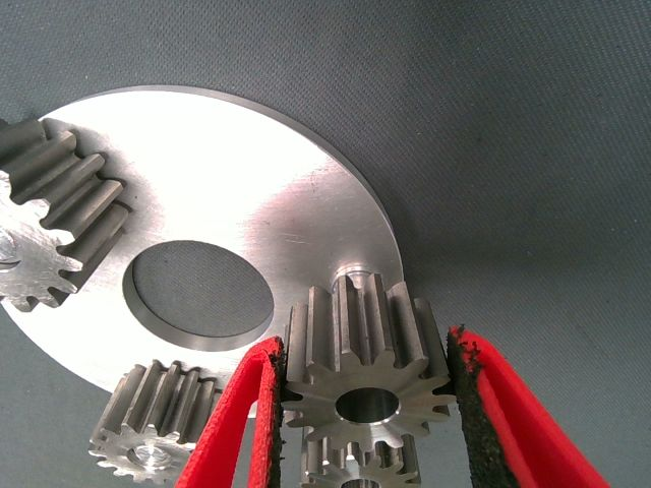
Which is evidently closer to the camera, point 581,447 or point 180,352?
point 180,352

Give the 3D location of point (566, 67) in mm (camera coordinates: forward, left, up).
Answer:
(97, -59, 43)

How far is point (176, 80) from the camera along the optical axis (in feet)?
0.32

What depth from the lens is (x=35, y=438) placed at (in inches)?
7.59

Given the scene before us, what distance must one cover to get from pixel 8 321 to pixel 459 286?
0.552 feet

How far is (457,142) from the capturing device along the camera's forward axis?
0.352 ft

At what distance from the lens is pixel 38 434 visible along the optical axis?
0.19 metres

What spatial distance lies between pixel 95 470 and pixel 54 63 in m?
0.21

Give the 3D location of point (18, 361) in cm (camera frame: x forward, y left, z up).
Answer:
(16.0, 13.0, -5.1)

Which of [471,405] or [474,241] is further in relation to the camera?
[474,241]

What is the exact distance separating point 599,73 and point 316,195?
0.258ft

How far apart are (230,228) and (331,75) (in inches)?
1.99

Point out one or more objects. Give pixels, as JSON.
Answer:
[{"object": "short post", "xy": [355, 272]}]

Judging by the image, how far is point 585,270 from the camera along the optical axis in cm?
13.3

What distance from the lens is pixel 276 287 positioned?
126mm

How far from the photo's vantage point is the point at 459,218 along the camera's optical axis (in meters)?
0.12

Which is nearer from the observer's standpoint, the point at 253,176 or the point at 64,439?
the point at 253,176

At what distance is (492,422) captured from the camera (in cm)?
6.8
